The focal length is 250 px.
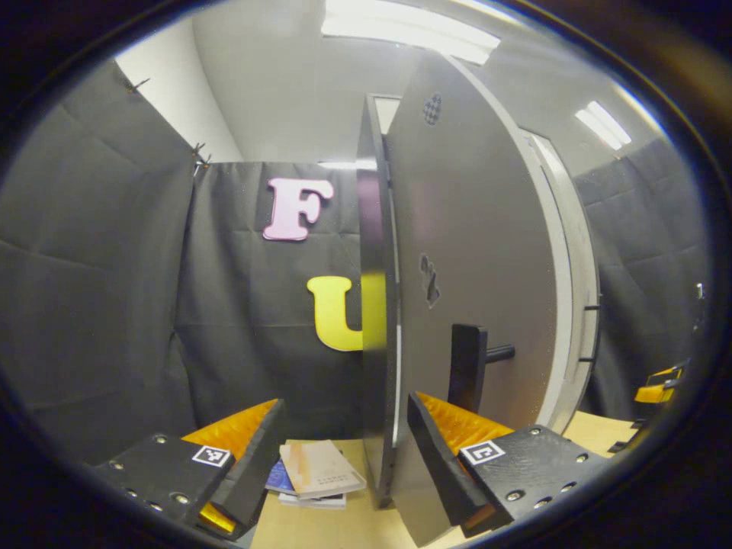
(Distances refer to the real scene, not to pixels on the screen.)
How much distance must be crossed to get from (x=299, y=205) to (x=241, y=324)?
63.0cm

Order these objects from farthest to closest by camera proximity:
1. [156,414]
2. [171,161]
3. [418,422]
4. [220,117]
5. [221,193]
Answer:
1. [220,117]
2. [221,193]
3. [171,161]
4. [156,414]
5. [418,422]

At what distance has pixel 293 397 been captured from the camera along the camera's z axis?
2.622 ft

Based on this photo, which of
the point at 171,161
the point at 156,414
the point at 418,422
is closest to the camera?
the point at 418,422

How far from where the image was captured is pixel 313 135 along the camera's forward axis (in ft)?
7.162

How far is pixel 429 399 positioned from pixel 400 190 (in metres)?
0.347

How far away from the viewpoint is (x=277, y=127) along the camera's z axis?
1975 mm

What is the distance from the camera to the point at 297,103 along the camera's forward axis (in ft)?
5.484

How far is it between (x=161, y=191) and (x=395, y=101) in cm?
85.0

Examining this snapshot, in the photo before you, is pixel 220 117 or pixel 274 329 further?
pixel 220 117

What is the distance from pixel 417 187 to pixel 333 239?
754mm

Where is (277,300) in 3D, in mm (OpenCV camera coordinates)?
(-339, 115, 884)

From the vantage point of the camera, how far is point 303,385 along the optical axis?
826 millimetres

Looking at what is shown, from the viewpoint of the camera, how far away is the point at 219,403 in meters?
0.663

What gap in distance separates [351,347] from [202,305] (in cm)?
60.7

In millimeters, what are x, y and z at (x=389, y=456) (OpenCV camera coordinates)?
(56, 375, 326)

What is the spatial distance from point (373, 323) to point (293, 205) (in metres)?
0.799

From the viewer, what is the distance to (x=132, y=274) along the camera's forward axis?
46.8cm

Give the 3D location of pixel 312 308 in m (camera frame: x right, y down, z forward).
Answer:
(-0.209, 0.152, 0.929)

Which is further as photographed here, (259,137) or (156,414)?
(259,137)

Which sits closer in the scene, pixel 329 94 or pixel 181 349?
pixel 181 349

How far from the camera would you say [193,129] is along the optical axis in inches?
43.77

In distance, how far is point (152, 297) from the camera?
1.819ft
